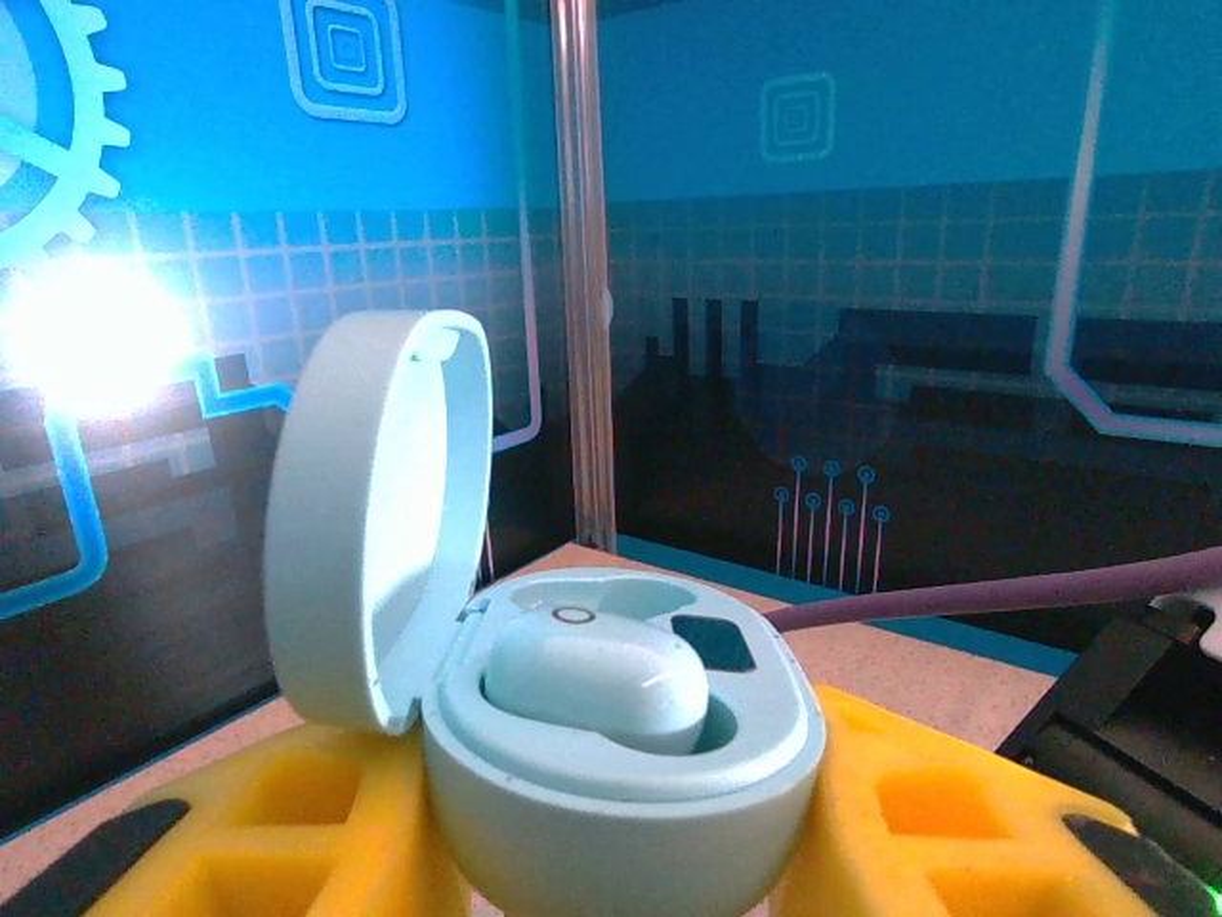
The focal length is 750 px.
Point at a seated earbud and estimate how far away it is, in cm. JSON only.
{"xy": [617, 677], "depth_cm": 6.5}
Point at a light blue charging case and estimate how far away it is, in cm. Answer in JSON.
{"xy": [566, 822], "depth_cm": 5.5}
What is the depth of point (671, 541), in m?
0.931
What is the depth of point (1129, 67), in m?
0.552
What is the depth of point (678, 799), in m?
0.056
